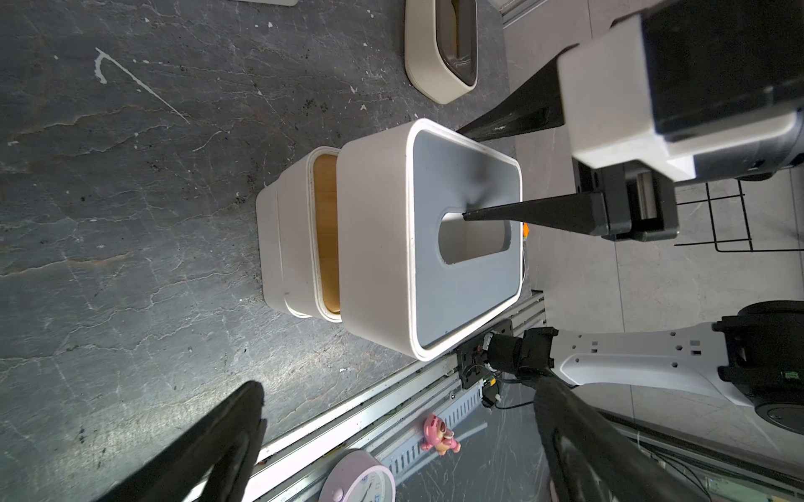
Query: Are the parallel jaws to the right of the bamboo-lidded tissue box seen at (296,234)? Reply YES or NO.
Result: YES
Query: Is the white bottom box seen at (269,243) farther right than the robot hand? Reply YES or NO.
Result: NO
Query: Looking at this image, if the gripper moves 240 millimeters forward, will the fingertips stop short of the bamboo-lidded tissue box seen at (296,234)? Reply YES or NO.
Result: NO
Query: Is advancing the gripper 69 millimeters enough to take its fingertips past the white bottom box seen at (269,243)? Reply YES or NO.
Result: NO
